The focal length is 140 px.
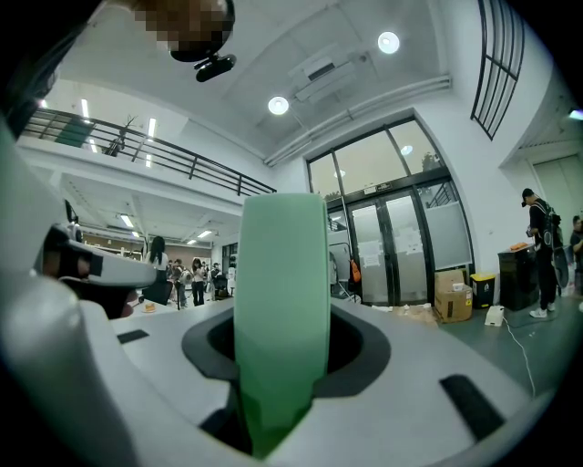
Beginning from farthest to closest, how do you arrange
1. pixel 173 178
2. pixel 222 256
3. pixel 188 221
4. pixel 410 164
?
pixel 222 256 → pixel 188 221 → pixel 410 164 → pixel 173 178

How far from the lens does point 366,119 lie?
2.60 meters

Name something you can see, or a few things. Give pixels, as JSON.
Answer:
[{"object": "folder", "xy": [281, 275]}]

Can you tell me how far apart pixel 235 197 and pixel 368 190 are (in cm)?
298.0

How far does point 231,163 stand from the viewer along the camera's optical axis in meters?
3.28

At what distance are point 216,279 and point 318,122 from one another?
216.55 inches

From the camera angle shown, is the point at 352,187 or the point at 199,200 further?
the point at 352,187

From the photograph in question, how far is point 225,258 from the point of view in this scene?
234.49 inches

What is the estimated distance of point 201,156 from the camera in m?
2.56

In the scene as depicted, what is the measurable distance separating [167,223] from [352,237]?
5.05 metres

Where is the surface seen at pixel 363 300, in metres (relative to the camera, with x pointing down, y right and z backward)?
(1.477, 1.521, -2.507)

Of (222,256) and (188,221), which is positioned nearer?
(188,221)

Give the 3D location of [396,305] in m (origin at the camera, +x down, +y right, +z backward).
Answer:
(1.452, 2.039, -2.082)

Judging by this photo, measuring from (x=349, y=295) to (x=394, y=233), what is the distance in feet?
5.17

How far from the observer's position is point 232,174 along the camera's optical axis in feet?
10.62

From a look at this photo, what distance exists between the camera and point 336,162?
3416mm

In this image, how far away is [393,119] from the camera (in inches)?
92.81

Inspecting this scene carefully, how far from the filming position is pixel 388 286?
88.76 inches
